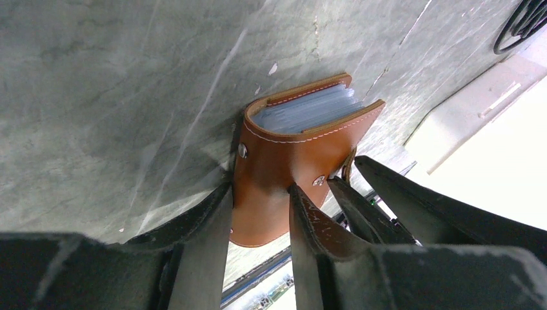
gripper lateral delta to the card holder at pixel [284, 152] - right 0.011 meters
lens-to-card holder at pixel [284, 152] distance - 0.114 meters
